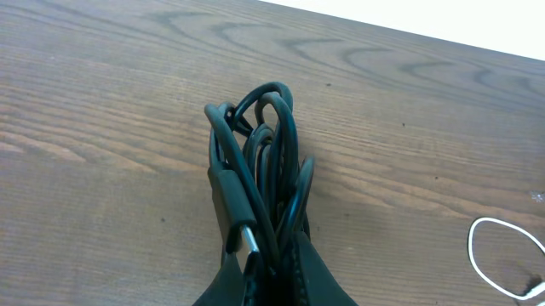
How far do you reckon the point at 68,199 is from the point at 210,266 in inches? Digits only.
6.2
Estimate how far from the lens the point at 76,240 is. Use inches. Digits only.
10.0
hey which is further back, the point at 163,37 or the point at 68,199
point at 163,37
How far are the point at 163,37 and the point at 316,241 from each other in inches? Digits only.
13.9
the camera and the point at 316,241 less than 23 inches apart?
Yep
